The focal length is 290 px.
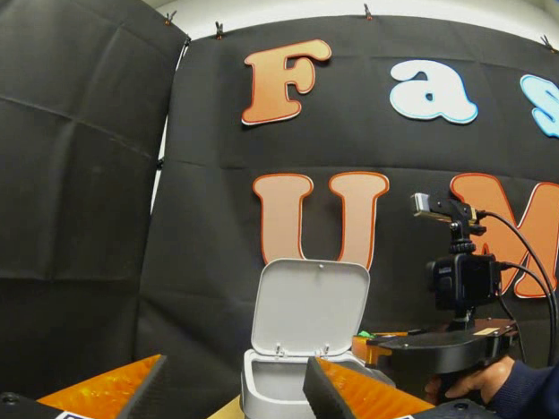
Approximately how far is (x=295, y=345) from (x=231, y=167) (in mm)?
569

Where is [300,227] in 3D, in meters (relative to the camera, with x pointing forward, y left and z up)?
(0.728, -0.054, -0.053)

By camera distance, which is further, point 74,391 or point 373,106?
point 373,106

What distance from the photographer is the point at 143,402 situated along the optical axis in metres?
0.09

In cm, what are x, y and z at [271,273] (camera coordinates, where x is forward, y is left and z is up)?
(47.7, 1.1, -12.3)

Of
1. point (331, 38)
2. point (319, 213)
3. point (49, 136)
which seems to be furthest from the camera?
point (331, 38)

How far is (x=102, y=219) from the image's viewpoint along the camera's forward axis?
606 mm

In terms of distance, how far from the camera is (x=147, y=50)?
0.74 meters

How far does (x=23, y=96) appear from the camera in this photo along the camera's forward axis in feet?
1.22

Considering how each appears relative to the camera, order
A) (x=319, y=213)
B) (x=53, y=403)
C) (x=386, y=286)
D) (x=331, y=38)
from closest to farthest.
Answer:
(x=53, y=403) < (x=386, y=286) < (x=319, y=213) < (x=331, y=38)

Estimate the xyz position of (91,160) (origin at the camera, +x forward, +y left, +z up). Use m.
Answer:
(0.573, 0.443, 0.142)

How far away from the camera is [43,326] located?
40.9cm

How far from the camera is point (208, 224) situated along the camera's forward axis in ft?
2.56

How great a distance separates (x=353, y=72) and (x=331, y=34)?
22.9 cm

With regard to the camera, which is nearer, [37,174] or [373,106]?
[37,174]

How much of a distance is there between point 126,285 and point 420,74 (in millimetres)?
1086

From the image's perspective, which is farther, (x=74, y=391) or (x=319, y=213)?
(x=319, y=213)

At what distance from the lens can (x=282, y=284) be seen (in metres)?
0.48

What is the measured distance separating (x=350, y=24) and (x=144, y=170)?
0.91 m

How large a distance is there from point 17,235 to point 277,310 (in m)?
0.54

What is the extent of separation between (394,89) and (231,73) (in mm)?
555

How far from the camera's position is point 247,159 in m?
0.81

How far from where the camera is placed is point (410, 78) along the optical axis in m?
0.70
